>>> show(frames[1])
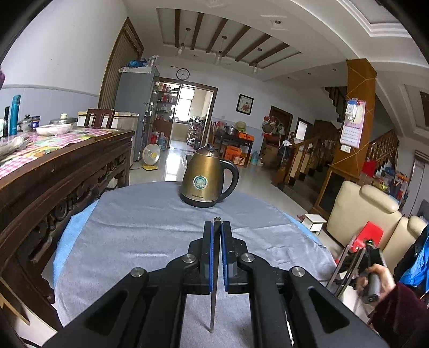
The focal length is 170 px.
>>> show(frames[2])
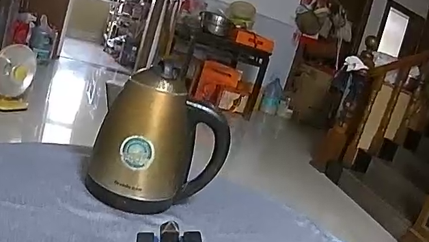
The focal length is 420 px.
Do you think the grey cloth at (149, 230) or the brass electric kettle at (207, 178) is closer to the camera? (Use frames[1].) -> the grey cloth
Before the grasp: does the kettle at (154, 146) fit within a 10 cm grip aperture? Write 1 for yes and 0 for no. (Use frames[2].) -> 0
